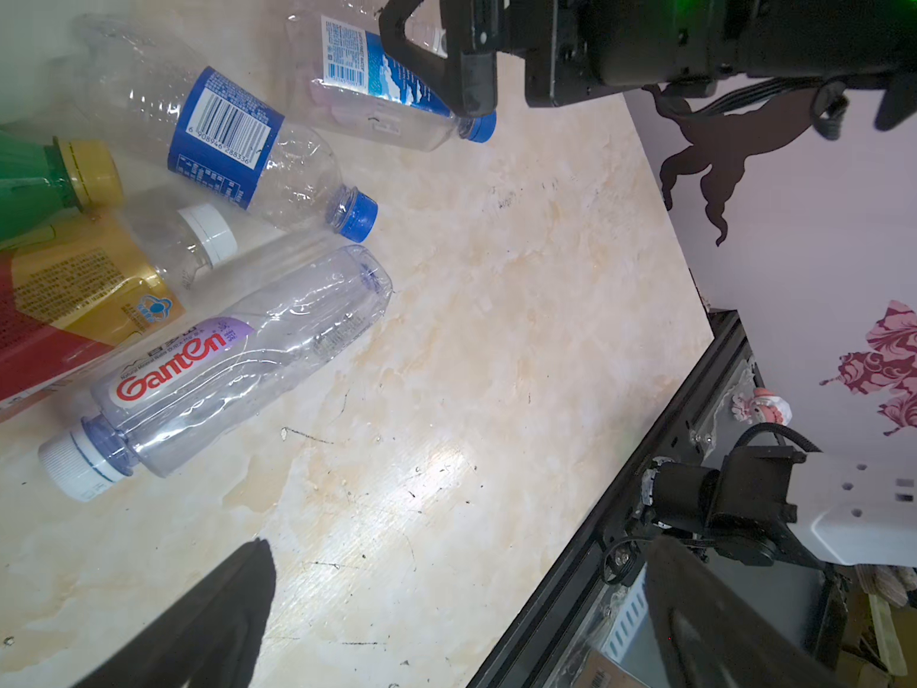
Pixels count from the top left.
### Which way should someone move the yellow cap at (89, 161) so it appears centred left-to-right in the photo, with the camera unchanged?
Right

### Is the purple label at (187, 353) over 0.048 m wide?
Nope

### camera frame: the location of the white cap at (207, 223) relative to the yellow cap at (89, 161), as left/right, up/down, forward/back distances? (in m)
0.040 m right / 0.020 m down / 0.025 m forward

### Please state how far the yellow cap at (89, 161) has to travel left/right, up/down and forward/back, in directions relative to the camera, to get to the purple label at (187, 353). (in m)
0.041 m right / 0.084 m down / 0.008 m forward

